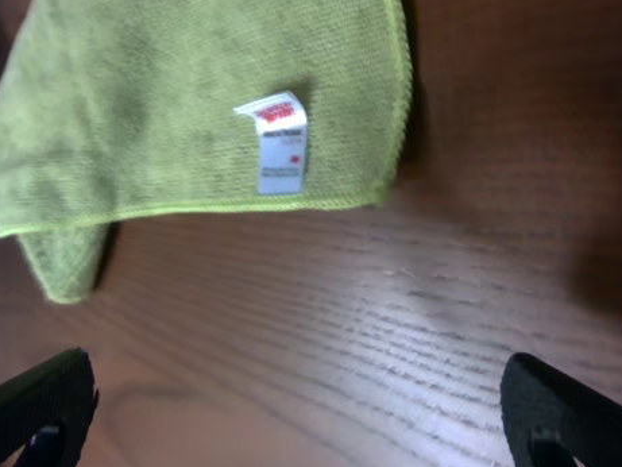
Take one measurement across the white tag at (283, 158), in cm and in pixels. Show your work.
Physical size ≈ 3.3 cm
Endpoints: (266, 97), (294, 193)
Size in pixels = √((294 − 266)² + (193 − 97)²) = 100 px
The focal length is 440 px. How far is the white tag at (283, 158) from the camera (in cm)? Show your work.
Depth = focal length × physical size / size in pixels = 440 × 3.3 / 100 = 14.5 cm
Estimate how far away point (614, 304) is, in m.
0.103
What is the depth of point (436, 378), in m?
0.132
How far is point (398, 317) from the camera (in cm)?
13.8
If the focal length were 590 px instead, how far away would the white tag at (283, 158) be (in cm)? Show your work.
Depth = focal length × physical size / size in pixels = 590 × 3.3 / 100 = 19.5 cm
